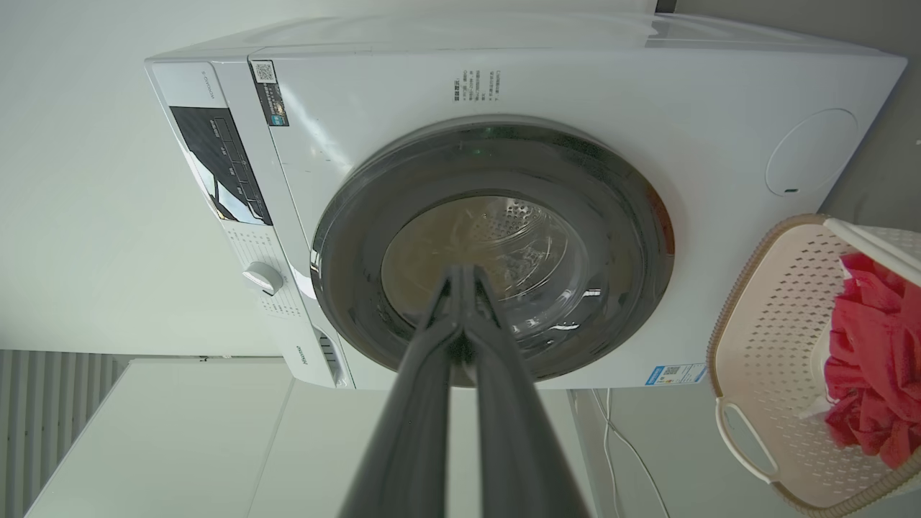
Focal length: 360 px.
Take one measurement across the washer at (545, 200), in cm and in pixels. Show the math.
Physical size ~ 80.0 cm
Opposite edges: (206, 200), (822, 200)
Size in pixels = 822 - 206 = 616 px
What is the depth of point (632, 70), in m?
0.355
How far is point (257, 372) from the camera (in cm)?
145.9
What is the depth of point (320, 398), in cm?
133.0
